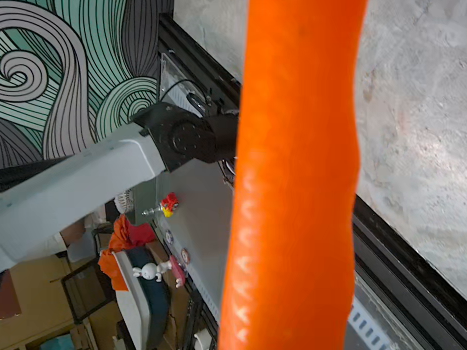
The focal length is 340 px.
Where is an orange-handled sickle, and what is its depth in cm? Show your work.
Location: (288, 295)
Edges: (236, 182), (354, 191)
Size in the image = sqrt((354 - 236)**2 + (191 - 182)**2) = 118 px
Real size ~ 2.5 cm
Distance = focal length * real size / size in the image = 340 * 2.5 / 118 = 7.2 cm
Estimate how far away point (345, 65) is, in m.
0.07
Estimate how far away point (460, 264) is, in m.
0.31
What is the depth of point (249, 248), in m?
0.07
